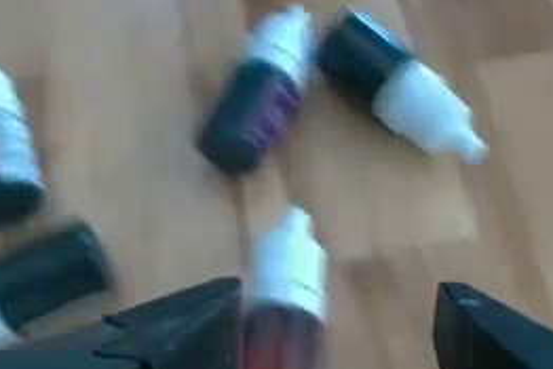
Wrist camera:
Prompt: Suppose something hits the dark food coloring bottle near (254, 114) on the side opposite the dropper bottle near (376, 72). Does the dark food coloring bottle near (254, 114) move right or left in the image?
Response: right

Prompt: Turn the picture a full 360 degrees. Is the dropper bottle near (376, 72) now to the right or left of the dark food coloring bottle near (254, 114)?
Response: right

